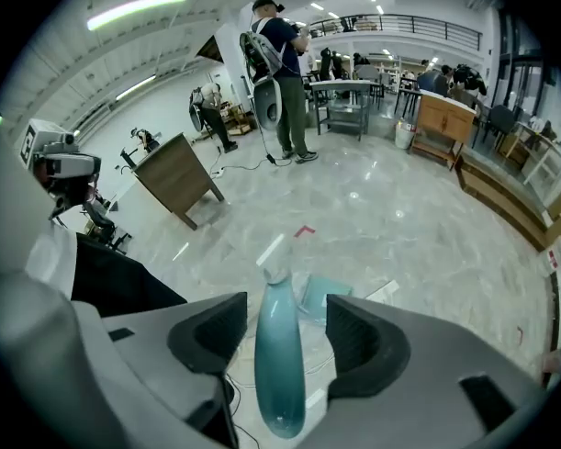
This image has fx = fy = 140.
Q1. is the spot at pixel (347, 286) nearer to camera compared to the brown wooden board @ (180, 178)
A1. yes

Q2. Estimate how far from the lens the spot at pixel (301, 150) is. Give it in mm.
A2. 1368

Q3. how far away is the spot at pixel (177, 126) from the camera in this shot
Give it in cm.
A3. 336.1

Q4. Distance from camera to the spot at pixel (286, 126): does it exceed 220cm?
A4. no

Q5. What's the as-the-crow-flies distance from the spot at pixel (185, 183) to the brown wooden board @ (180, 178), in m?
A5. 0.056

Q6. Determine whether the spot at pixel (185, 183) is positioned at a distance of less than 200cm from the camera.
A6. yes

